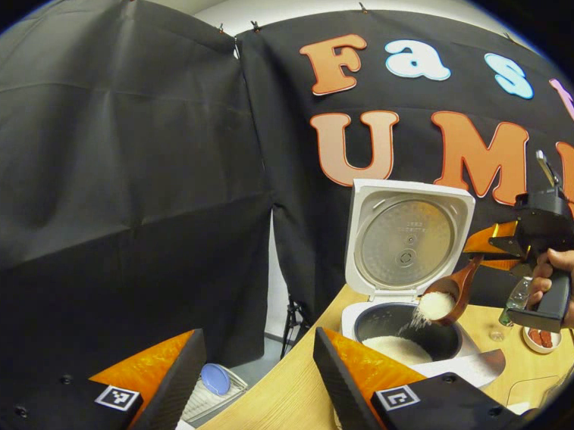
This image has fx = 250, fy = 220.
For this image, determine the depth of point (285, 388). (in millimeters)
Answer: 354 millimetres.
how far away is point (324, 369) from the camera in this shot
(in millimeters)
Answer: 111 millimetres.
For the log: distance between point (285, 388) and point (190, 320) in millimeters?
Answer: 457 millimetres.
